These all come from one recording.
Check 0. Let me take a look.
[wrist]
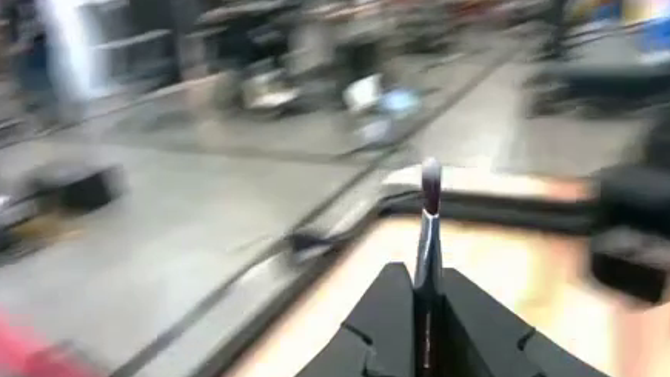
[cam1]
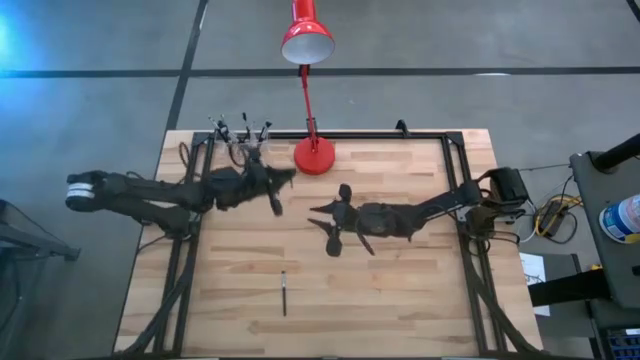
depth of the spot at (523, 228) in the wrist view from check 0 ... 63.3 cm
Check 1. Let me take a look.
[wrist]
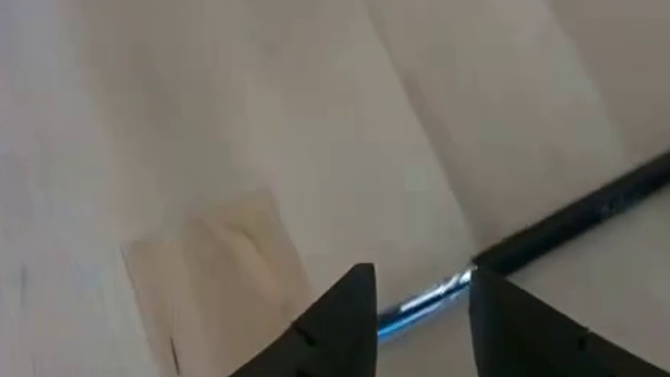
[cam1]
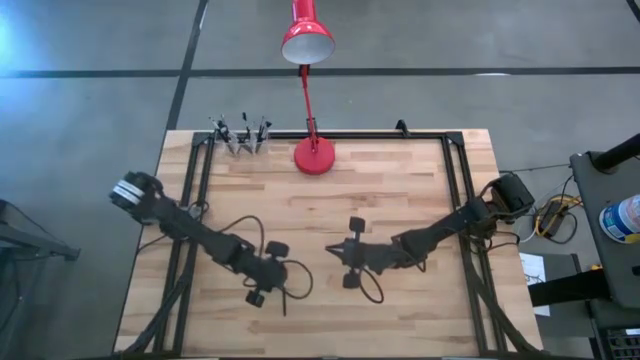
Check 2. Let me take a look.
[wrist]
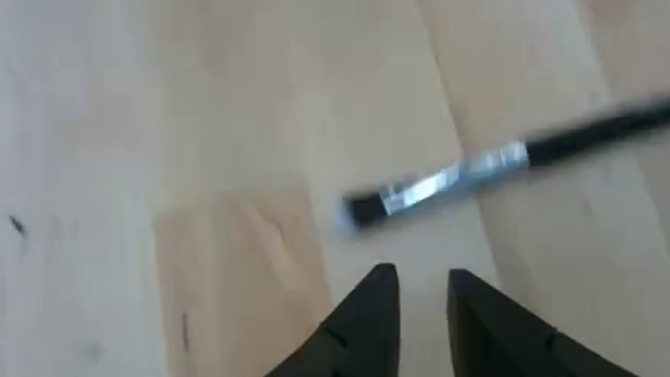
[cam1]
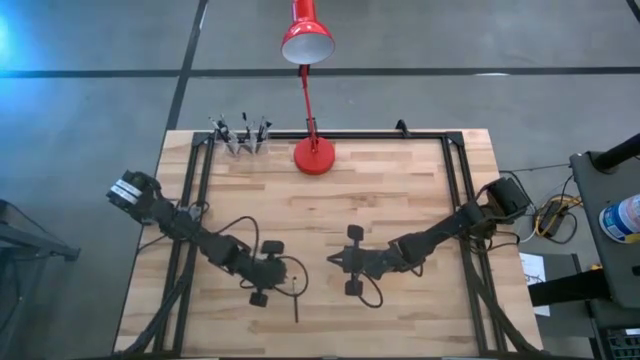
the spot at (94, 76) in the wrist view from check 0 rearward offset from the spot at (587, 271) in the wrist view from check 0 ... 427.5 cm
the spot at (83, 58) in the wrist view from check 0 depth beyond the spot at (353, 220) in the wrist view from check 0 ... 374.2 cm
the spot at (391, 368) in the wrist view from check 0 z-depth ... 6.2 cm
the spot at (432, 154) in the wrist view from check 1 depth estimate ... 13.2 cm
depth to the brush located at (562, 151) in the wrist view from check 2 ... 13.2 cm
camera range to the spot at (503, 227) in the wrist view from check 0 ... 64.5 cm
